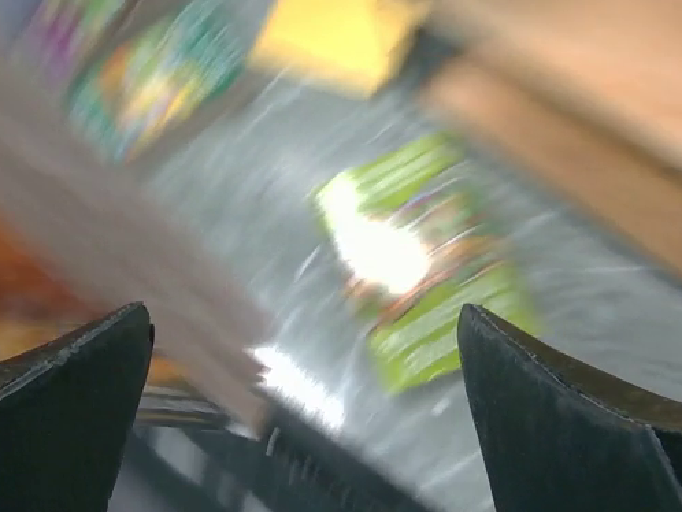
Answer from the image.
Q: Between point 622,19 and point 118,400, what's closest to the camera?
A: Point 118,400.
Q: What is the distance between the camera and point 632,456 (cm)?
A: 6.7 cm.
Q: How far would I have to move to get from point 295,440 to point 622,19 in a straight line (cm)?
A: 41.3 cm.
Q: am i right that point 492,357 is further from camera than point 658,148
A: No.
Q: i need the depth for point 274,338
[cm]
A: 51.7 cm.
